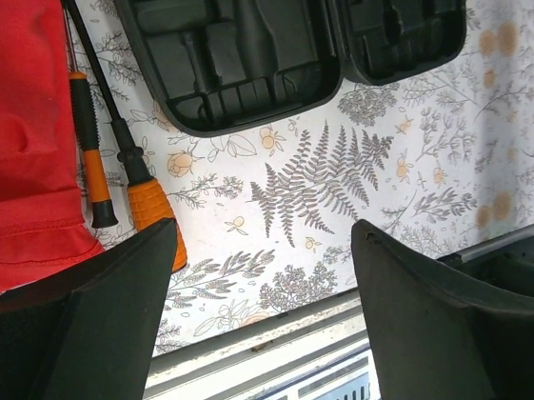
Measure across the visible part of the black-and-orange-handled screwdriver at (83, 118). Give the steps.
Actual size ≈ 1.3 cm
Edge pixels: (73, 121), (95, 116)
Size in pixels = √((95 − 73)² + (121 − 116)²) = 23 px
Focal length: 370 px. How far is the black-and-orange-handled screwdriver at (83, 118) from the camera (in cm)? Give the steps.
Distance = focal length × actual size ÷ size in pixels = 370 × 1.3 ÷ 23 = 20.9 cm
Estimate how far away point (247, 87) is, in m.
0.27
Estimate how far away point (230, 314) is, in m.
0.30
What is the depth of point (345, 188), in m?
0.34
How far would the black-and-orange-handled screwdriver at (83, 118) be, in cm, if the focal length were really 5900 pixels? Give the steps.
Distance = focal length × actual size ÷ size in pixels = 5900 × 1.3 ÷ 23 = 333.5 cm
